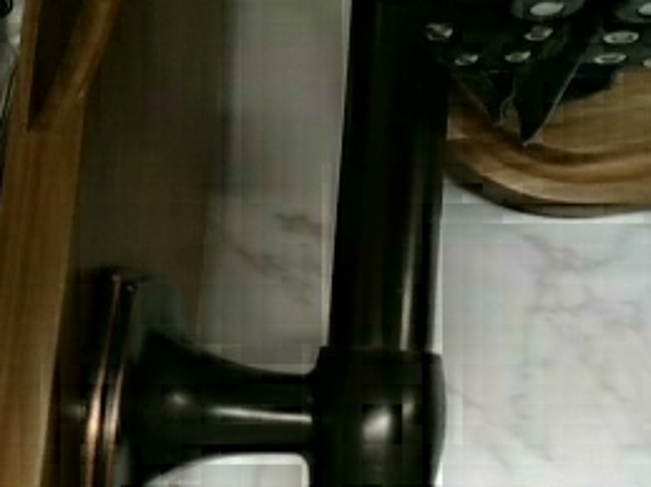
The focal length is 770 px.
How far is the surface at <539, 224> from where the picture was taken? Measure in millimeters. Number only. 233
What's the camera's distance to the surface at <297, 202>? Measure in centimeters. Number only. 23.7
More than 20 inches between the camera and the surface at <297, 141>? no
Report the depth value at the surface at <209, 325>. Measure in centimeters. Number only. 23.4
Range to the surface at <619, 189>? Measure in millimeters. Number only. 220
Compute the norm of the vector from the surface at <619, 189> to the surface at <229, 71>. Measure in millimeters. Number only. 123
